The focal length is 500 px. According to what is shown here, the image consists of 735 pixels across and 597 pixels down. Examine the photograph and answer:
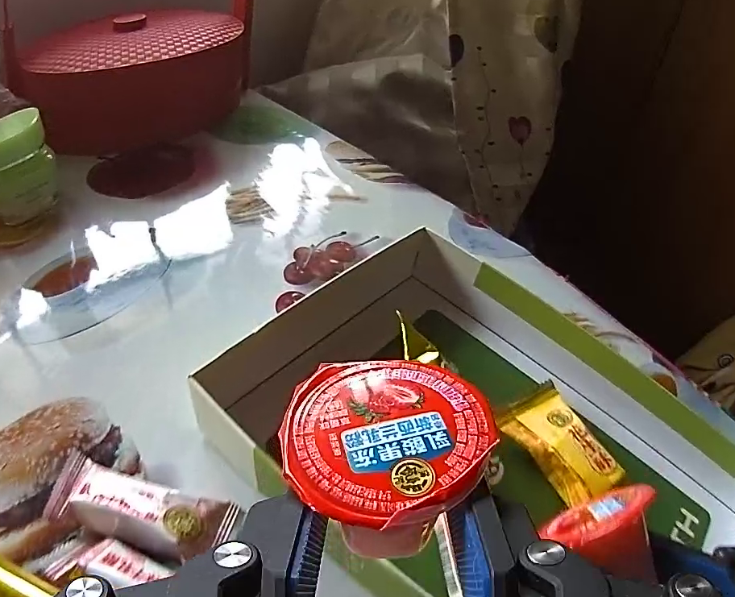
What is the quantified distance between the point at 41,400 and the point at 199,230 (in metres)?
0.140

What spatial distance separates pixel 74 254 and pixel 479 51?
539 millimetres

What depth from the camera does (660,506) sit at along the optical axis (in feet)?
0.632

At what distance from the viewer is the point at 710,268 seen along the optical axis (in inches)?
30.90

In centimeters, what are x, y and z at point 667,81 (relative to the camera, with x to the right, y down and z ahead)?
(51.4, -38.8, 68.8)

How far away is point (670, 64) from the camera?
67.0 cm

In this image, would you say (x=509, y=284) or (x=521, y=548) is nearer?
(x=521, y=548)

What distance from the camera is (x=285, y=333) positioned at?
0.207m

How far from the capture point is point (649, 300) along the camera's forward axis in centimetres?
89.7

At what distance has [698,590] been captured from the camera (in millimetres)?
58

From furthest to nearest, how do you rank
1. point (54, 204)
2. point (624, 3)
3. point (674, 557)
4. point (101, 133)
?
point (624, 3) → point (101, 133) → point (54, 204) → point (674, 557)

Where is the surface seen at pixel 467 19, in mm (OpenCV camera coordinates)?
(124, -360, 556)

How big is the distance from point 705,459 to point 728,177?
74.7 cm

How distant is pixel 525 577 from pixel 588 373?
0.582 feet

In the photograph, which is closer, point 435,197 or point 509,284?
point 509,284

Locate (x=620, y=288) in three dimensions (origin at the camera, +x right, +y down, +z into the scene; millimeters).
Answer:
(520, -28, 927)

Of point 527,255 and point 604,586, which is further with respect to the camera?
point 527,255

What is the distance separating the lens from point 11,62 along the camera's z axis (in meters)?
0.307

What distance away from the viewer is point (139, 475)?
175 mm

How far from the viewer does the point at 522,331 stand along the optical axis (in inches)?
9.67

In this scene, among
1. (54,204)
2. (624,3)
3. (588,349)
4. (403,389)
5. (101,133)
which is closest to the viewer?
(403,389)

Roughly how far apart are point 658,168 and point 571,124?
0.597ft

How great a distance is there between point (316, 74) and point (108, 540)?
2.050 feet
